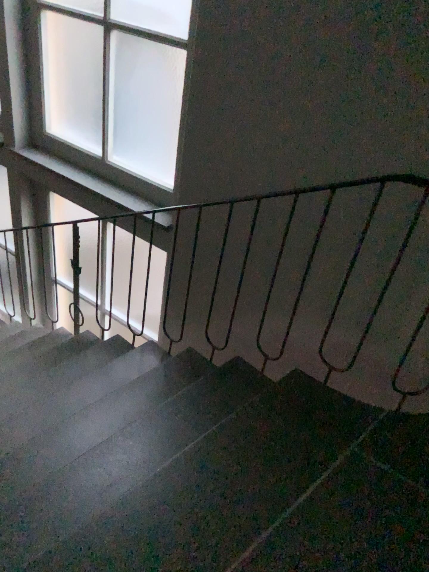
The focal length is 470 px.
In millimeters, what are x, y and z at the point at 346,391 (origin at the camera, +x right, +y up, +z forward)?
(680, -570, 2434)

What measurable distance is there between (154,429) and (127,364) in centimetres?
77

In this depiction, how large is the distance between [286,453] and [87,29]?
2.74 m

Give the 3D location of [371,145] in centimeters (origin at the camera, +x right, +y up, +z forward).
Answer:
(64, 55, 194)

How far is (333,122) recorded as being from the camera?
6.56ft

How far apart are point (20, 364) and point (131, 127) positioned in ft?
5.41

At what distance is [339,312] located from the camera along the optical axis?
2332 millimetres

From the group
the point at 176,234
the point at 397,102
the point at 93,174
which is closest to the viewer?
the point at 397,102

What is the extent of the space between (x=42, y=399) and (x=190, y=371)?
29.6 inches

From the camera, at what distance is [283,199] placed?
7.19 feet

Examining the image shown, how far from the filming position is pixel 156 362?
8.32ft

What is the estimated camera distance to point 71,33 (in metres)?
3.04

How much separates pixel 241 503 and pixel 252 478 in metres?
0.10

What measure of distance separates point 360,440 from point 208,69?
1781 mm

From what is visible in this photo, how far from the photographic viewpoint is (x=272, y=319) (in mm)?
2484

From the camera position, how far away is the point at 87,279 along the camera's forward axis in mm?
4113

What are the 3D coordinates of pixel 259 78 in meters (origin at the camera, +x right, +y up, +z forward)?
(0.20, 0.90, 2.12)

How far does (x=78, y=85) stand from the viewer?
3186 millimetres

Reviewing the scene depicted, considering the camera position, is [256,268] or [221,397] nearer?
[221,397]

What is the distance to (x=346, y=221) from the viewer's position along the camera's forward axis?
2.11 meters

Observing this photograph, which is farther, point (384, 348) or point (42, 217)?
point (42, 217)

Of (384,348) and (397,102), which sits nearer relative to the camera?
(397,102)

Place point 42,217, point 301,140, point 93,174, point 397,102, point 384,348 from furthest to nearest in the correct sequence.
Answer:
point 42,217, point 93,174, point 384,348, point 301,140, point 397,102
